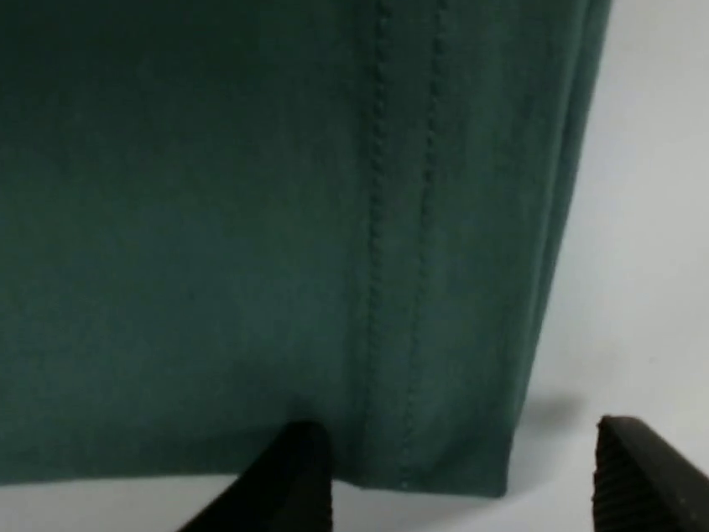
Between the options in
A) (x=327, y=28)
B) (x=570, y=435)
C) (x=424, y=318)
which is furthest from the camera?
(x=570, y=435)

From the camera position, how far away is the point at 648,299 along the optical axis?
0.390ft

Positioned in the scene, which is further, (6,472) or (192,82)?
(6,472)

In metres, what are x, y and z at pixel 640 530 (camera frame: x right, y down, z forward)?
(0.035, 0.033, 0.091)

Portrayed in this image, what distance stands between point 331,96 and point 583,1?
0.109ft

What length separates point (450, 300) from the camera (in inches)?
4.47

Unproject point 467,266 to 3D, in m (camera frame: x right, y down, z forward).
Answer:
(0.017, 0.000, 0.110)

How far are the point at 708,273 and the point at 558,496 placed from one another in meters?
0.056

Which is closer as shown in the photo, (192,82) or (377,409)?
(192,82)

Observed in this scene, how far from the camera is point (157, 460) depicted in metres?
0.130

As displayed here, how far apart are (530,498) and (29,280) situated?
0.097m

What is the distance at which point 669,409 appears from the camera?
134 millimetres

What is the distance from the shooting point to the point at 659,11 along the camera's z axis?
9.2 cm

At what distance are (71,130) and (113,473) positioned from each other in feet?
0.199

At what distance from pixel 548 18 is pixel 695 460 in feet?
0.314

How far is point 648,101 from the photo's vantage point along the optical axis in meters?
0.099

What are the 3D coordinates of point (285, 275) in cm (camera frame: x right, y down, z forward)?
(-1.0, 0.1, 11.1)

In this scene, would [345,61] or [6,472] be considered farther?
[6,472]

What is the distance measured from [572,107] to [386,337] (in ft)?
0.144

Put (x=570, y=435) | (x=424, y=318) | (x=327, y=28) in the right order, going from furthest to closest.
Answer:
(x=570, y=435), (x=424, y=318), (x=327, y=28)

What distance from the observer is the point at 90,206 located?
4.12 inches

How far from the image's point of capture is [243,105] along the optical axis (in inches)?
3.85

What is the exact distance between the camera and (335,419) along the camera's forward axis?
126mm
